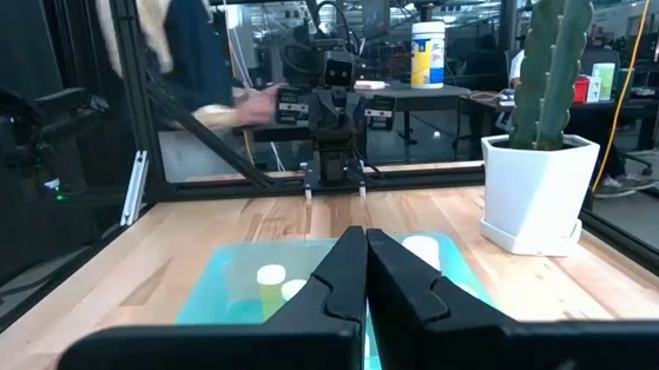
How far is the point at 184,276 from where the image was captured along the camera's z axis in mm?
509

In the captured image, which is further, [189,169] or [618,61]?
[618,61]

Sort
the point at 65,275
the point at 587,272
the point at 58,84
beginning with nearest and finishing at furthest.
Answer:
the point at 587,272
the point at 65,275
the point at 58,84

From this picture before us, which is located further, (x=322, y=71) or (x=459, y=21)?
(x=459, y=21)

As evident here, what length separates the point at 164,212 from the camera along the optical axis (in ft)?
2.447

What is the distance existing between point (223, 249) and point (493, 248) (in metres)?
0.367

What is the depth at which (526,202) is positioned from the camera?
485 millimetres

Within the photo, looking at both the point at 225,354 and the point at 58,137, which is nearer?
the point at 225,354

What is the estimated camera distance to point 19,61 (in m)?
2.126

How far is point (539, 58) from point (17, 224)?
2117mm

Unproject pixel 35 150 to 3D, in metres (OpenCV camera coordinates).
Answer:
(-0.612, -0.073, 0.787)

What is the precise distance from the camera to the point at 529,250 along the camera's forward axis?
50.6 centimetres

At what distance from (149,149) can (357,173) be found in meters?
0.432

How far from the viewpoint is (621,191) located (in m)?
3.252

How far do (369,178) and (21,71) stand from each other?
235.1 cm

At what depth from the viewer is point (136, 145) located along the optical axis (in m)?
0.757

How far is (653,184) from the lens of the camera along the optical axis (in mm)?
3235

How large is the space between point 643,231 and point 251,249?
2.992 metres

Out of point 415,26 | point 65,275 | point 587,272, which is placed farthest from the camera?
point 415,26

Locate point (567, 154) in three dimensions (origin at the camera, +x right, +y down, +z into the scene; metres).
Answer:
(0.289, -0.037, 0.457)

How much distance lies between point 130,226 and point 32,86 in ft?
7.111

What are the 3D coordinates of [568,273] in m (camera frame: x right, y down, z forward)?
(0.292, 0.109, 0.462)

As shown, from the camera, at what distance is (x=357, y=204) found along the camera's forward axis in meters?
0.729
